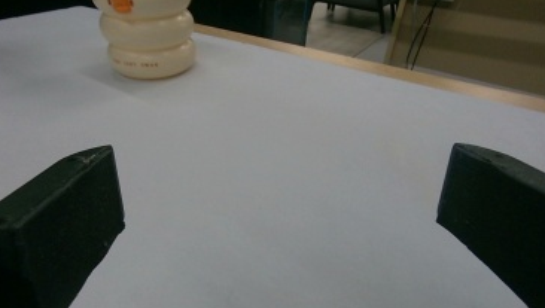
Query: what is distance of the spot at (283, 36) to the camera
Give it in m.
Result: 1.869 meters
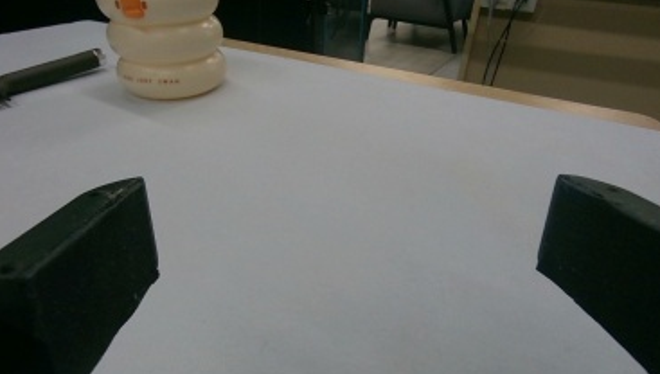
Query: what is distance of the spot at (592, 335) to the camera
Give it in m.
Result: 0.163 meters
